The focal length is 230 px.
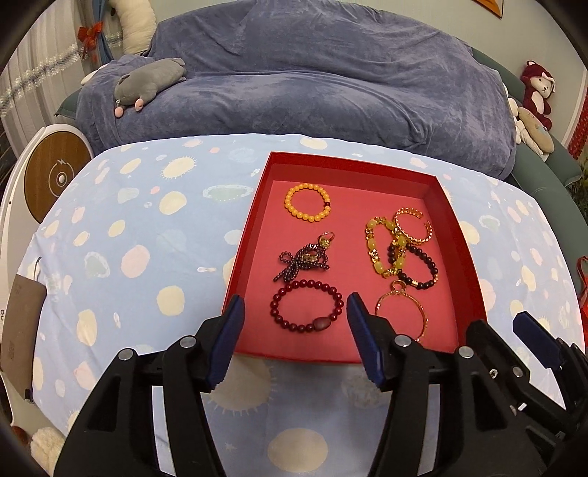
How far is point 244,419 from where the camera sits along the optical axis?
0.144 m

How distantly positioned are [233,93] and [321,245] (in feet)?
2.620

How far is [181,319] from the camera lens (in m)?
0.195

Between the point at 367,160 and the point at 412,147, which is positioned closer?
the point at 367,160

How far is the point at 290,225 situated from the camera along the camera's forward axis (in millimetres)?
269

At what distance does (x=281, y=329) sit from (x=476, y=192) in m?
0.445

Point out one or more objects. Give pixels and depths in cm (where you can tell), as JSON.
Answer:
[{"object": "purple blanket", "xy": [312, 73], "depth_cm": 85.4}, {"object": "dark red bead bracelet", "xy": [308, 306]}, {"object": "purple bow charm", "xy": [303, 259], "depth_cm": 22.9}, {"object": "gold cuff", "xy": [413, 226], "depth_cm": 27.6}, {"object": "yellow-green bead bracelet", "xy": [384, 247]}, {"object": "light blue cloth", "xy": [147, 239], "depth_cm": 25.2}]

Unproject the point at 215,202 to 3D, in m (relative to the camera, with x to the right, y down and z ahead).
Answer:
(-0.107, -0.048, 0.293)

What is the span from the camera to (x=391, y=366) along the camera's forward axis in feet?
0.216

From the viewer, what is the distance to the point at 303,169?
0.979ft

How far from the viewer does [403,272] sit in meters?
0.229

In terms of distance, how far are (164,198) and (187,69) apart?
1.211m

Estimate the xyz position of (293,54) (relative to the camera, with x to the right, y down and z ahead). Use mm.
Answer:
(-6, -923, 855)

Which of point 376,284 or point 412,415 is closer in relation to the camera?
point 412,415

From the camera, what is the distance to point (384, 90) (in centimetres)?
80.5

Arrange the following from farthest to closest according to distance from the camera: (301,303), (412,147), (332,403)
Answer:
(412,147)
(301,303)
(332,403)

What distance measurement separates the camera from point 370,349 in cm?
7.7

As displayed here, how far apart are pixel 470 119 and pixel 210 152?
3.676ft
